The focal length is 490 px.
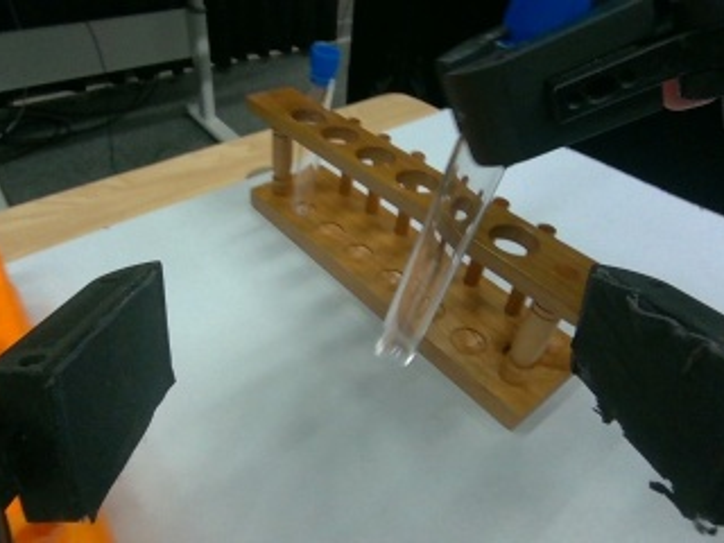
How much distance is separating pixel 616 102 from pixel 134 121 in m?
1.963

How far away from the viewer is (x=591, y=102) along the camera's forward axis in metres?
0.102

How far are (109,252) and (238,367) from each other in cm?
13.3

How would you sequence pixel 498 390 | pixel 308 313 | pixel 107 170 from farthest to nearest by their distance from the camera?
pixel 107 170 > pixel 308 313 > pixel 498 390

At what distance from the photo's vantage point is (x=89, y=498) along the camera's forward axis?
0.063 meters

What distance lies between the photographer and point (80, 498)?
62 millimetres

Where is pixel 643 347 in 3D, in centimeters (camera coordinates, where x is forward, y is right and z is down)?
(7.8, 4.3, 1.2)

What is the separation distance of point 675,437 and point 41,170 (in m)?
1.783

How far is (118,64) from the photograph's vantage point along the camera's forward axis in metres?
1.494

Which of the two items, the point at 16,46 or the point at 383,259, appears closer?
the point at 383,259

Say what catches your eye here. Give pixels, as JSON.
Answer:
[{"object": "wooden rack", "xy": [406, 238]}]

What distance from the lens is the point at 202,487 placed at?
0.210m

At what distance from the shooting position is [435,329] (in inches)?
10.88

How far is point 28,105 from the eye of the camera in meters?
1.754

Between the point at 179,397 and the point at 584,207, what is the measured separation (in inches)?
13.53

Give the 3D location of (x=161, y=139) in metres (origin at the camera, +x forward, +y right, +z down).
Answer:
(1.686, -0.709, -0.468)

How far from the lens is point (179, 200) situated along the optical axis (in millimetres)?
402

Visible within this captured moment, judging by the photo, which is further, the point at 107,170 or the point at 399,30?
the point at 107,170
